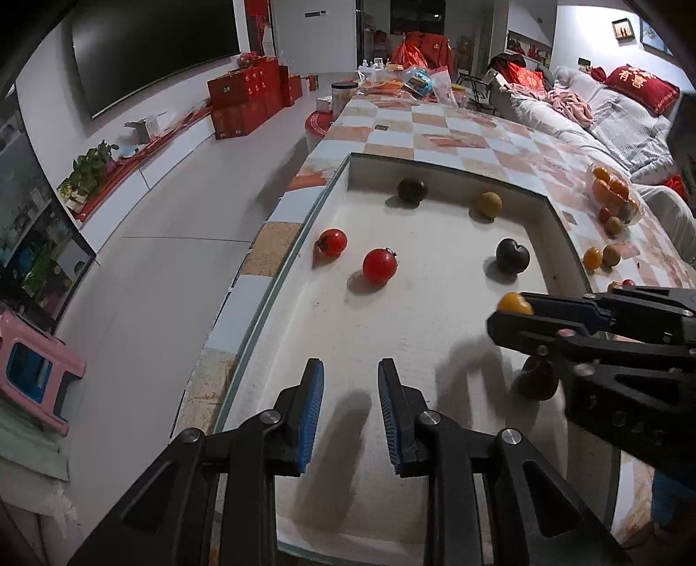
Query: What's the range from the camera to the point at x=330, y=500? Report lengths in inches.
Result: 4.1 inches.
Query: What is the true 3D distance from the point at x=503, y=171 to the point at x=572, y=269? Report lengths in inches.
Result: 8.1 inches.
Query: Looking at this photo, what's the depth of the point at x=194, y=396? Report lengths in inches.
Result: 5.4 inches.
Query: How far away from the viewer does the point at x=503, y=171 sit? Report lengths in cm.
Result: 29.7 centimeters.
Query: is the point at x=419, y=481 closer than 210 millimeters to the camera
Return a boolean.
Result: True
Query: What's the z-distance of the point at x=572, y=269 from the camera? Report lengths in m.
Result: 0.161 meters.
